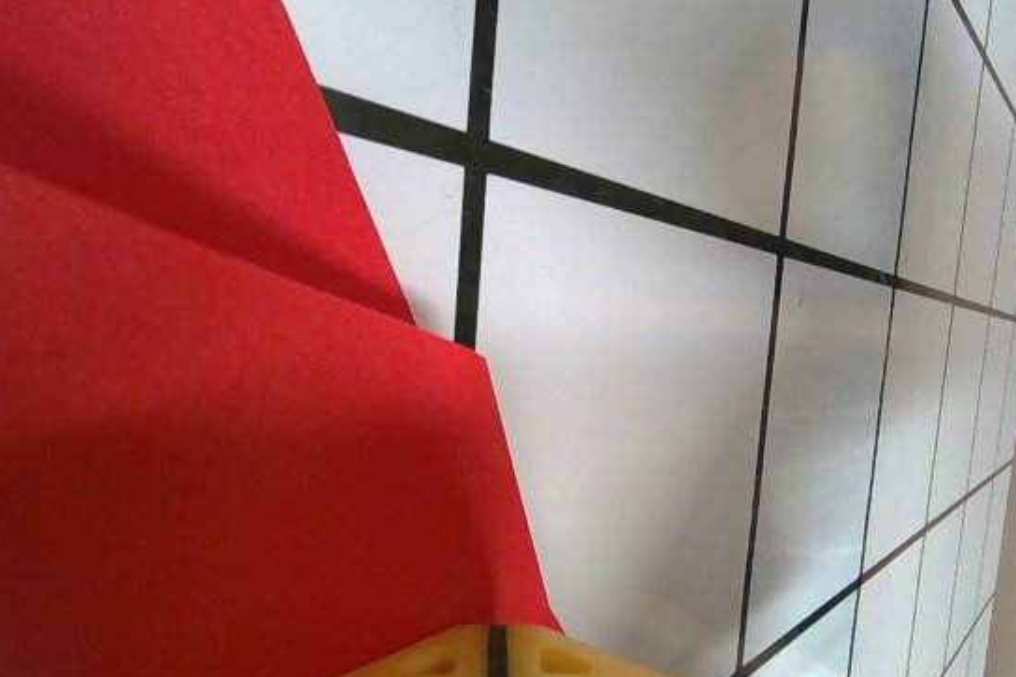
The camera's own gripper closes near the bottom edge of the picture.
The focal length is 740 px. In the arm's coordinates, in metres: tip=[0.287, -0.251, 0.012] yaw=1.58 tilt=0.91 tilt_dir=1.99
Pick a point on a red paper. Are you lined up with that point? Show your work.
Red paper: at (197, 483)
Where the gripper would land if lowered straight down: (464, 644)
Gap right in the image ≈ -0.036 m
Gap up in the image ≈ 0.029 m
Image right, in the arm's axes = (cos(yaw), sin(yaw)) = (cos(1.58), sin(1.58)) = (-0.009, 1.000)
Image up, in the arm's axes = (-sin(yaw), cos(yaw)) = (-1.000, -0.009)
Move = gap right × image right + gap up × image up = -0.036 × (-0.009, 1.000) + 0.029 × (-1.000, -0.009) = (-0.029, -0.036) m
New position = tip + move = (0.287, -0.251) + (-0.029, -0.036) = (0.258, -0.287) m
Length of the move = √((-0.029)² + (-0.036)²) = 0.046 m
Lined up (within 0.02 m)? 0.046 ≥ 0.02, so no
